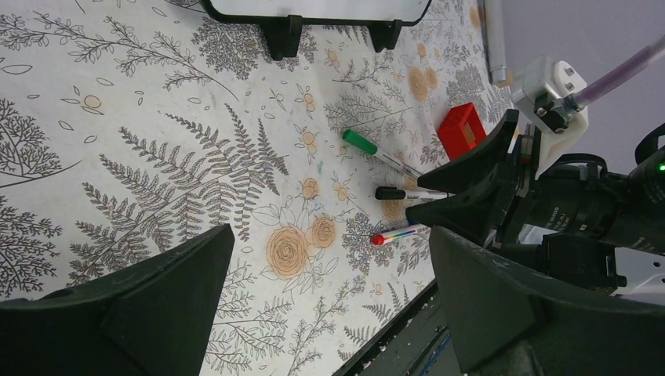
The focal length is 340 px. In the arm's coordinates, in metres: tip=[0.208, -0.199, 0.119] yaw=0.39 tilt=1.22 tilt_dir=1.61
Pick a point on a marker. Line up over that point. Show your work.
Marker: at (352, 137)
Where the gripper would land: (218, 243)
Offset right in the image ≈ 0.121 m
Offset up in the image ≈ 0.105 m
Image right, in the arm's axes = (cos(yaw), sin(yaw)) = (cos(0.39), sin(0.39)) = (0.925, 0.380)
Image up, in the arm's axes = (-sin(yaw), cos(yaw)) = (-0.380, 0.925)
Move = offset right × image right + offset up × image up = 0.121 × (0.925, 0.380) + 0.105 × (-0.380, 0.925) = (0.072, 0.143) m
Target = tip + move = (0.208, -0.199) + (0.072, 0.143) = (0.280, -0.056) m
Length of the move = √(0.072² + 0.143²) = 0.160 m
Lined up before moving (within 0.02 m)? 0.160 ≥ 0.02, so no
